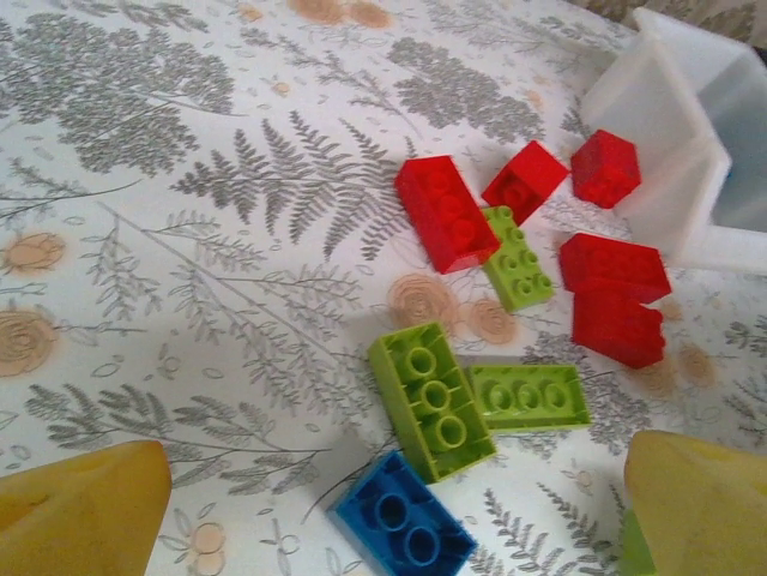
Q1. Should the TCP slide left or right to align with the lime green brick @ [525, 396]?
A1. For the lime green brick @ [525, 396], it's right.

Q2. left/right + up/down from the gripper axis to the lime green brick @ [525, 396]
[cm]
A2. Move the gripper 6.6 centimetres to the right and 7.7 centimetres down.

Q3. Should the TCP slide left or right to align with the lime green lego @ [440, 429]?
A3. For the lime green lego @ [440, 429], it's right.

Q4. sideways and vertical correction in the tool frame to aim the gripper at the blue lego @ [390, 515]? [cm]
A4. To center the blue lego @ [390, 515] on the tool axis, the gripper moves 0.1 centimetres to the left and 8.3 centimetres down.

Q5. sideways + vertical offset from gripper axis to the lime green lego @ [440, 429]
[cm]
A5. To center the lime green lego @ [440, 429] on the tool axis, the gripper moves 2.1 centimetres to the right and 7.1 centimetres down.

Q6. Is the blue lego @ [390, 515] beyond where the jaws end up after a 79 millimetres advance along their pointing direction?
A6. no

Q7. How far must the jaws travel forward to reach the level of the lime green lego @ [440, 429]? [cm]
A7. Roughly 8.6 centimetres ahead of the tips.

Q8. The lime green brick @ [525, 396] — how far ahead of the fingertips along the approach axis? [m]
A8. About 0.116 metres along the axis.

